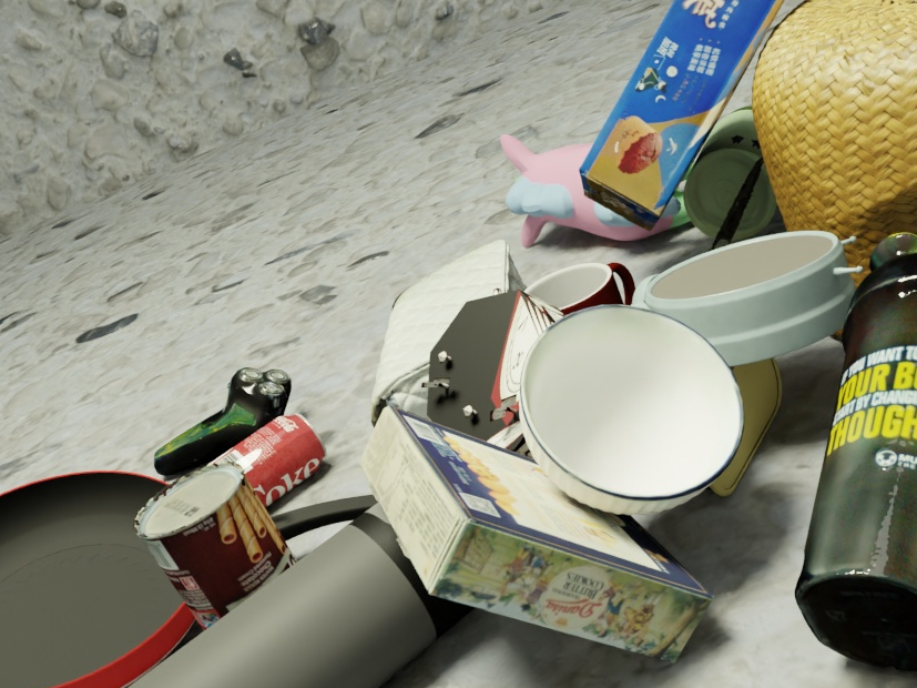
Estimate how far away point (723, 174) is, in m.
0.86
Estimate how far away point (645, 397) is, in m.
0.52
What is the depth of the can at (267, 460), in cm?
80.2
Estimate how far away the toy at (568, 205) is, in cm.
99.3
